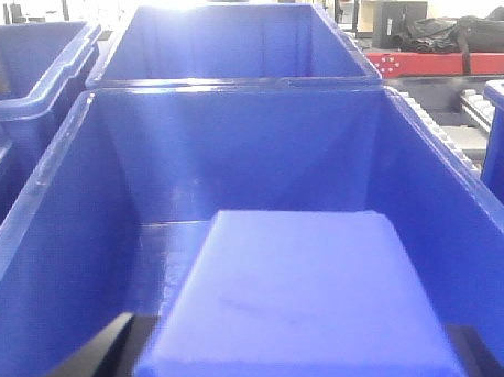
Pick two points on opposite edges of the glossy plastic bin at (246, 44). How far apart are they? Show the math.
True size ~ 32.4 cm
Edge pixels: (111, 46), (353, 43)
Size in the image = sqrt((353 - 111)**2 + (46 - 43)**2) = 242 px
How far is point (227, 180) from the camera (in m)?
0.64
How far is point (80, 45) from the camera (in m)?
0.64
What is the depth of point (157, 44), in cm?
96.2
